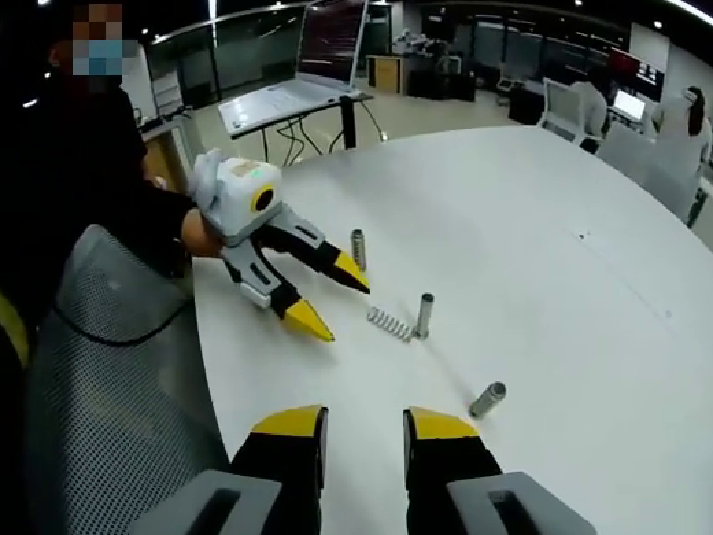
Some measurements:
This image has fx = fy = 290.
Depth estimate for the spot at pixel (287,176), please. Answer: Around 57.3 centimeters.
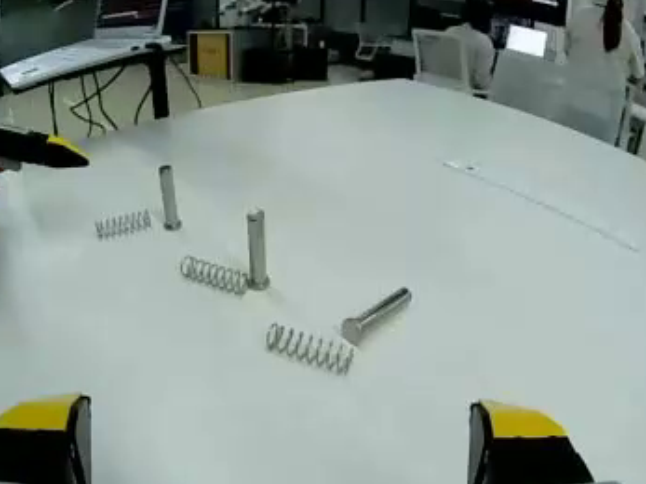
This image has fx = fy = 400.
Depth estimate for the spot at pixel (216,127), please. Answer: Around 61.4 centimeters.
